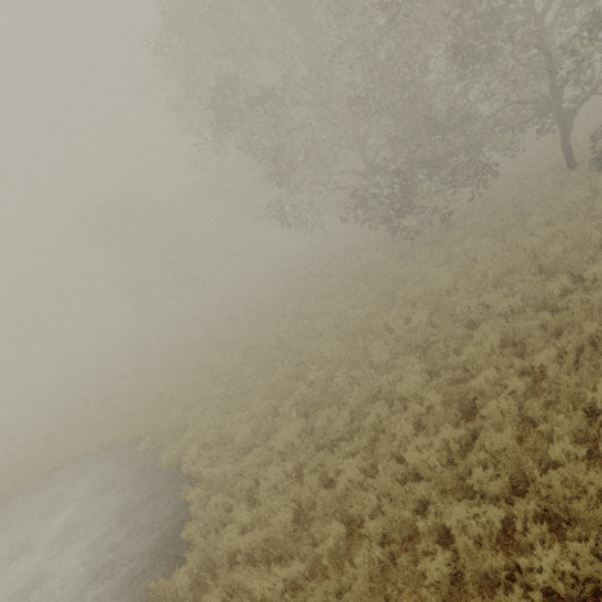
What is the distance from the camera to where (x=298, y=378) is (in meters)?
14.5

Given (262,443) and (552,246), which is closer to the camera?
(262,443)

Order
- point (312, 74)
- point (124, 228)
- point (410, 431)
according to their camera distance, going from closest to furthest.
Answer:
point (410, 431) → point (312, 74) → point (124, 228)

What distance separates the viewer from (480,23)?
1657 centimetres

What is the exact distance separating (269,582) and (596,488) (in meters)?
4.36

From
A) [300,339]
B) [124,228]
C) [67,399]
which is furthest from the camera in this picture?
[124,228]

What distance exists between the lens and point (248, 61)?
25.8 m

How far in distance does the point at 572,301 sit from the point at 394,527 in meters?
6.63

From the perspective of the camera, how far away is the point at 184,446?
13796 mm

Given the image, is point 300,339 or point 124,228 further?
point 124,228

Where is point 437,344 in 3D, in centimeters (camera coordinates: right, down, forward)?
(327, 108, 1147)

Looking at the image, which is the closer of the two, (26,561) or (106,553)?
(106,553)

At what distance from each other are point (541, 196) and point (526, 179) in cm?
578

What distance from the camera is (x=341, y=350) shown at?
550 inches

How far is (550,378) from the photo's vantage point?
797cm

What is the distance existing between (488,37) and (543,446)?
1448 centimetres

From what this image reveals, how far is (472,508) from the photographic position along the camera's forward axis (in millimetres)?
5859

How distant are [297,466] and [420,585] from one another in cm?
427

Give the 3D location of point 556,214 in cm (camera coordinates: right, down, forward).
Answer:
(827, -270, 1592)

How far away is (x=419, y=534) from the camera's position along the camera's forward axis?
255 inches

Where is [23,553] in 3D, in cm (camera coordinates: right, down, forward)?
(-767, 704, 1307)
